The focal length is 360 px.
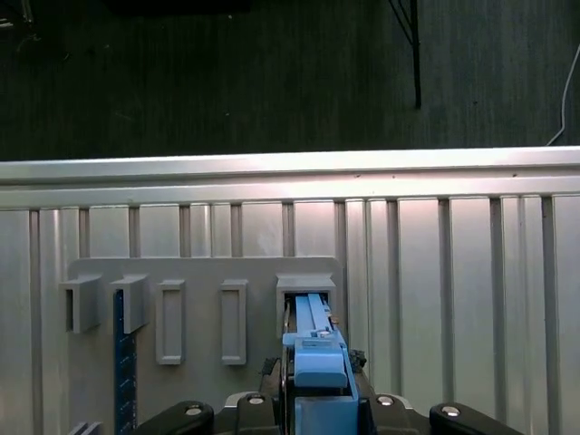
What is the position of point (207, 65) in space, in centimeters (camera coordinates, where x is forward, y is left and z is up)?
(109.7, 24.8, 48.1)

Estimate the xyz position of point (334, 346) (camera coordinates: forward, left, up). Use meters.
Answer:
(0.124, -0.016, -0.043)

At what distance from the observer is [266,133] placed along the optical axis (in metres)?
1.094

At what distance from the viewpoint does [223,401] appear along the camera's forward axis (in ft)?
0.871

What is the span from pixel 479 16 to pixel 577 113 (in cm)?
42.8

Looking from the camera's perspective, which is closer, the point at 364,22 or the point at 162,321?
the point at 162,321

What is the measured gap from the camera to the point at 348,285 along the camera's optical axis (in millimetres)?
273

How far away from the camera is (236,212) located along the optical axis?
0.908ft

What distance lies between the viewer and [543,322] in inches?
10.70

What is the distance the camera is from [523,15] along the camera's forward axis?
1110 millimetres

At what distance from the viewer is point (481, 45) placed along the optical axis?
3.619ft

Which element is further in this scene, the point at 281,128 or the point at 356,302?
the point at 281,128

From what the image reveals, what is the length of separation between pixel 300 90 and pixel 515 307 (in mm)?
956

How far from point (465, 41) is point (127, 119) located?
1.074m

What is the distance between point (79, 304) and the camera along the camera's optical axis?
0.811 feet

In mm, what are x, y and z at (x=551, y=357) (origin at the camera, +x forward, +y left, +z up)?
(273, -202, -104)

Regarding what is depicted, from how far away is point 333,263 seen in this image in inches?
10.59

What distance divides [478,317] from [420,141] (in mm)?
916

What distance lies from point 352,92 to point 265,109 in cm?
27.0

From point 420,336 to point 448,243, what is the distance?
0.244 feet
